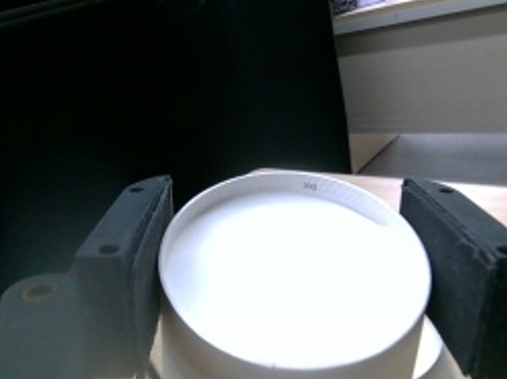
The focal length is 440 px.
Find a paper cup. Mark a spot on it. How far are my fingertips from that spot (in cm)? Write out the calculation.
Where the fingertips would meet: pixel (281, 207), depth ≈ 11.2 cm
Paper cup: pixel (297, 266), depth ≈ 8.6 cm
Forward = object depth − fingertip depth = 8.6 − 11.2 = -2.6 cm
Right of the fingertips ≈ 0.1 cm
Down from the fingertips ≈ 1.0 cm
Distance = √(forward² + right² + down²) = √((-2.6)² + 0.1² + 1.0²) = 2.8 cm
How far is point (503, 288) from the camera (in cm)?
7.0
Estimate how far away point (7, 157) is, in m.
1.154
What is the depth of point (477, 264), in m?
0.073
